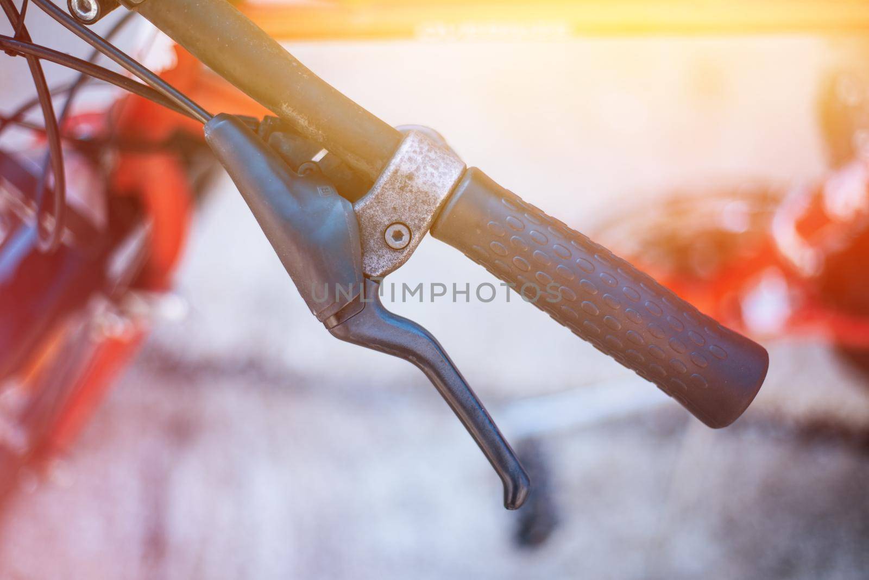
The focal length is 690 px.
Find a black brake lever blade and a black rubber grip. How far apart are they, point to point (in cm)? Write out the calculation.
Black brake lever blade: at (438, 372), depth ≈ 25.3 cm
Black rubber grip: at (606, 301), depth ≈ 25.1 cm
Difference in the image plane ≈ 6.6 cm
Depth difference = 25.3 - 25.1 = 0.2 cm
Straight-line distance = √(difference in the image plane² + depth difference²) = √(6.6² + 0.2²) = 6.6 cm
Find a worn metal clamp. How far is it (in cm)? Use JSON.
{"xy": [405, 201], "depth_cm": 24.3}
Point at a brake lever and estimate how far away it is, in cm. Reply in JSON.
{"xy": [341, 274], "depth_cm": 24.6}
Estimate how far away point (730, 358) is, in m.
0.25
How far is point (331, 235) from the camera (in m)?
0.24
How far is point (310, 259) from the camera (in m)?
0.24
